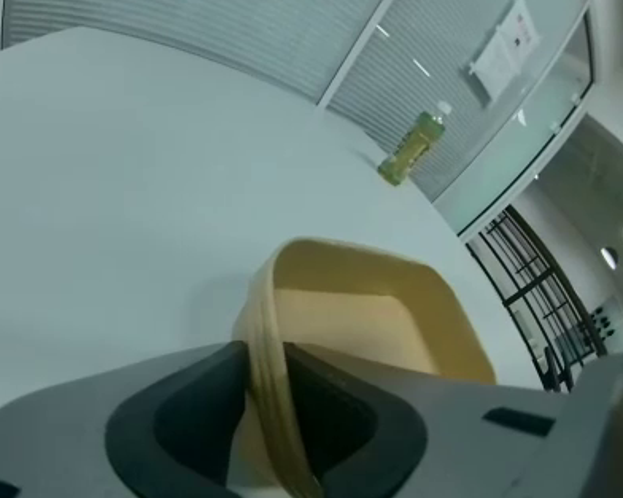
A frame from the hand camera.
Tell me how much more distant the spot at pixel 458,110 is than the spot at pixel 59,258. [inches] Number only. Answer: 36.7
Please report the distance between the lens and the spot at pixel 355,99. [inches] Number only. Answer: 32.3
Of the spot at pixel 278,202 and the spot at pixel 369,277, which lies nearer to the camera? Answer: spot at pixel 369,277
